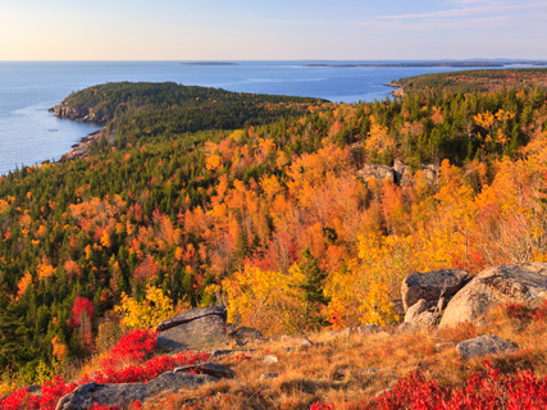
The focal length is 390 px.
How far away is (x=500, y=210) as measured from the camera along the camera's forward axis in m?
40.6

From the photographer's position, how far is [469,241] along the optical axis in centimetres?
3354

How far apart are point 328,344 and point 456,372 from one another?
789cm

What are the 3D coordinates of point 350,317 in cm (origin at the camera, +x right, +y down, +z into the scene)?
(643, 936, 3307)

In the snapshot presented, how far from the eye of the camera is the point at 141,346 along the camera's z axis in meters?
20.6

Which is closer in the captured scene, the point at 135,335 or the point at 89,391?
the point at 89,391

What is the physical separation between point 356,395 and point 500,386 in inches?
124

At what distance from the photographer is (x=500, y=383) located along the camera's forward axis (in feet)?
27.2

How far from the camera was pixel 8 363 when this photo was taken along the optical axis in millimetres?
51469

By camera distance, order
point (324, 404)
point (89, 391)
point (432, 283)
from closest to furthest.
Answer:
point (324, 404) → point (89, 391) → point (432, 283)

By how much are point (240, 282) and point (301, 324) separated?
10024 mm

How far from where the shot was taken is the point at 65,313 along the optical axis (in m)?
74.9

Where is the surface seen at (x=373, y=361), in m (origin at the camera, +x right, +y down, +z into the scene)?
(3.20, 5.03, 12.72)

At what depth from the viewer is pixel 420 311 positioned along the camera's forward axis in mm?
19698

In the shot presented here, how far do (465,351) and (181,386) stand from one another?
8.36m

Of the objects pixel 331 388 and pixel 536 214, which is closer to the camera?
pixel 331 388

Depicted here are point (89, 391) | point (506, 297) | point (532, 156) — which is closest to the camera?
point (89, 391)

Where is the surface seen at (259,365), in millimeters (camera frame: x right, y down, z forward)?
(-510, 5873, 14504)

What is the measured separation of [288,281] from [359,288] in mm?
8835

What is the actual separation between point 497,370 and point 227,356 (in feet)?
36.5

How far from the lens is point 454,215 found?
122ft

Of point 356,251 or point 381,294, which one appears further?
point 356,251

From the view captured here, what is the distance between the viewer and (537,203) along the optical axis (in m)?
32.9
